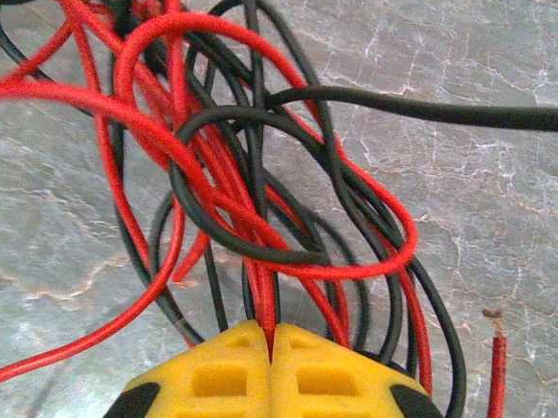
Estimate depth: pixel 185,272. 5.5 in
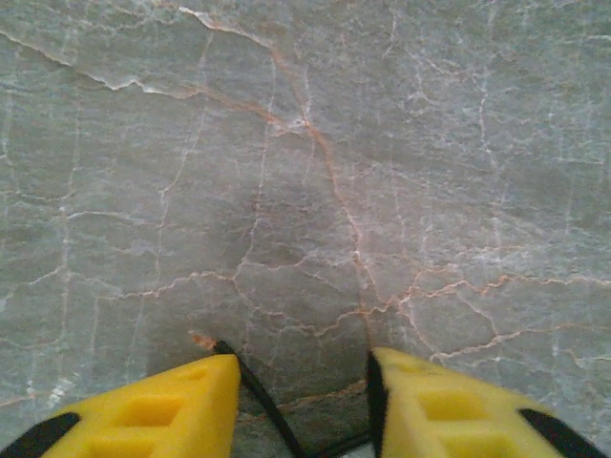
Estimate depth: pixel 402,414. 2.6 in
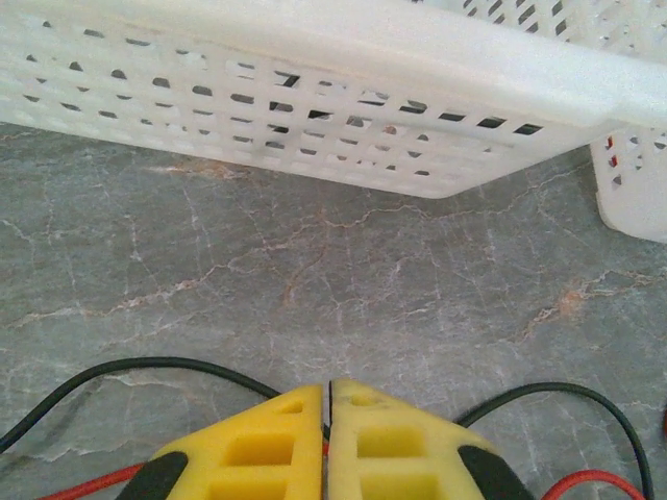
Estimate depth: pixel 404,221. 6.9 in
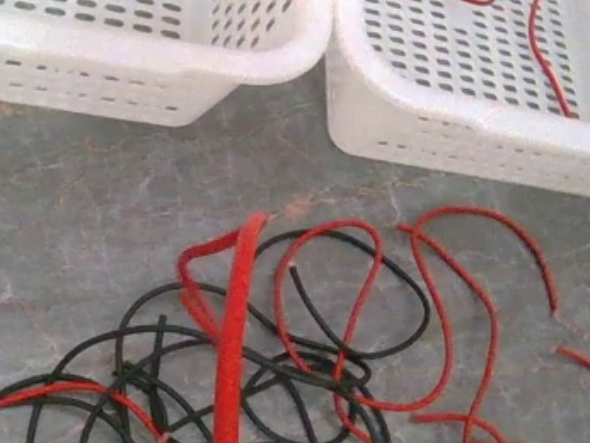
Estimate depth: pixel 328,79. 14.9 in
